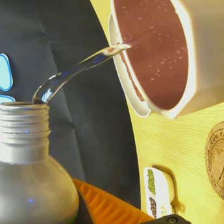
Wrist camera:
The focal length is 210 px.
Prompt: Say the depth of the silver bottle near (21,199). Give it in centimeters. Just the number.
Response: 8.4

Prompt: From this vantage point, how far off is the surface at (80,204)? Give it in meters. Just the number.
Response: 0.112

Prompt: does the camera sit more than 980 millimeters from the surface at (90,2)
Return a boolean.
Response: false

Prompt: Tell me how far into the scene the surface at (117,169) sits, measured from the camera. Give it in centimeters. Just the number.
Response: 63.8

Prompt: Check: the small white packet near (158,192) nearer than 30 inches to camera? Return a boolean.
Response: true

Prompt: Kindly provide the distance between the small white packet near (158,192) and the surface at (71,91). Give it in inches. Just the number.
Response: 16.6

